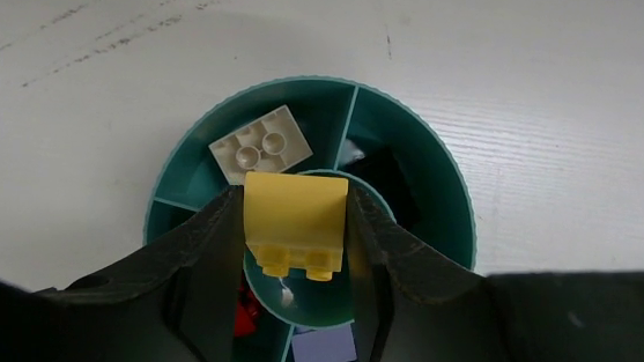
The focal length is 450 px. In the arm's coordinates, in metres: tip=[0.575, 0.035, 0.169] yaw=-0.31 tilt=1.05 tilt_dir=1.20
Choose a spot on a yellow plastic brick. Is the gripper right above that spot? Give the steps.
Yellow plastic brick: at (294, 212)
Spot straight below the gripper: (294, 195)
Gap right in the image ≈ 0.000 m
Gap up in the image ≈ -0.005 m
Image right, in the arm's axes = (cos(yaw), sin(yaw)) = (cos(-0.31), sin(-0.31)) = (0.952, -0.305)
Image up, in the arm's axes = (-sin(yaw), cos(yaw)) = (0.305, 0.952)
Move = gap right · image right + gap up · image up = 0.000 · (0.952, -0.305) + (-0.005) · (0.305, 0.952) = (-0.002, -0.005) m
Goal = tip + move = (0.575, 0.035) + (-0.002, -0.005) = (0.573, 0.030) m
Distance to move = √((-0.002)² + (-0.005)²) = 0.005 m
Lined up (within 0.02 m)? 0.005 < 0.02, so yes
